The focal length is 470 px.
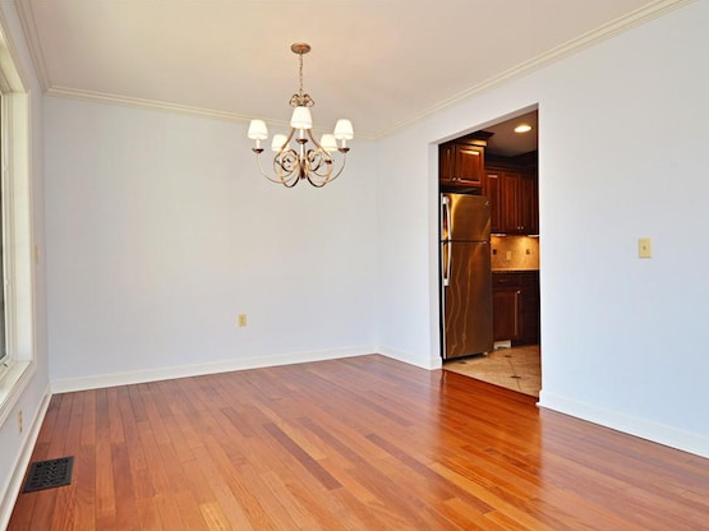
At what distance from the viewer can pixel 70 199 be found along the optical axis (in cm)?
383

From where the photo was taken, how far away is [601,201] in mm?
3103

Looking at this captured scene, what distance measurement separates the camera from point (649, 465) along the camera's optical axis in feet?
8.18

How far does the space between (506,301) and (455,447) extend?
3368 mm

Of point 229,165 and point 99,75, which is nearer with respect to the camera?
point 99,75

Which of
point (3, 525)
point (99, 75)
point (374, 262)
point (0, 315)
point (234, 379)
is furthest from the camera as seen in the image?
point (374, 262)

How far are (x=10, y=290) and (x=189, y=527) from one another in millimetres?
1897

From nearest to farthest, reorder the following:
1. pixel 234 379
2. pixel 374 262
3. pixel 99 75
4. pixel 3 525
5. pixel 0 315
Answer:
1. pixel 3 525
2. pixel 0 315
3. pixel 99 75
4. pixel 234 379
5. pixel 374 262

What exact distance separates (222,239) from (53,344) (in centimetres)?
168

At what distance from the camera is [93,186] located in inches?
154

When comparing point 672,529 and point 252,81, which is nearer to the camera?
point 672,529

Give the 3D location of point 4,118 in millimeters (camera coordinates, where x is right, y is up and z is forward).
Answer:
(-2146, 905, 2779)

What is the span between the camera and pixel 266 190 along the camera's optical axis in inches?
186

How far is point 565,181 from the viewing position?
333 cm

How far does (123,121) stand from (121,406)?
242cm

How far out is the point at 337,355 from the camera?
16.9 ft

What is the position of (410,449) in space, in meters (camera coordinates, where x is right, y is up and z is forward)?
(0.32, -1.05, 2.67)

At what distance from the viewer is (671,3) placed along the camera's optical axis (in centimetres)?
268

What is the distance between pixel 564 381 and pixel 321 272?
2.63m

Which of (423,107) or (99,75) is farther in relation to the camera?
(423,107)

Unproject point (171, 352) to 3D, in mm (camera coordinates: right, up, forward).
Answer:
(-1692, -809, 4256)

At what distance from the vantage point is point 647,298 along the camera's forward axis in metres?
2.87

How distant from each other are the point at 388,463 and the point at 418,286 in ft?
8.25
